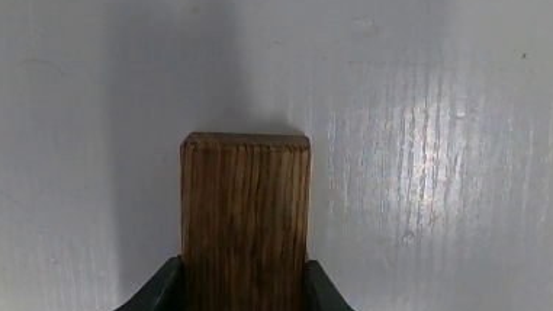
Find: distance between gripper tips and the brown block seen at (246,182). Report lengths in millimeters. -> 29
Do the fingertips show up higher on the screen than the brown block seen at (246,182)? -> no
